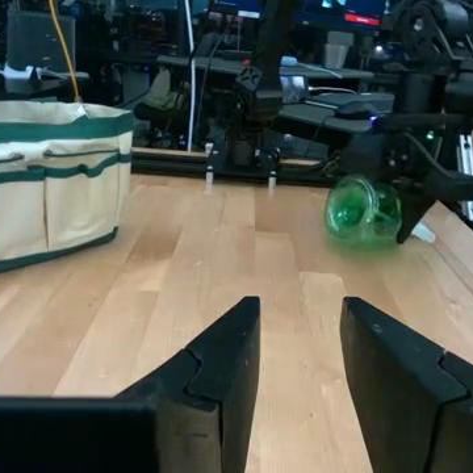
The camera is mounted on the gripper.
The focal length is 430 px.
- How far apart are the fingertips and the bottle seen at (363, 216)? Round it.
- I'd put it at 44 centimeters.
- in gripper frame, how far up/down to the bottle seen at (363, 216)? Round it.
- Move 10 centimeters down.
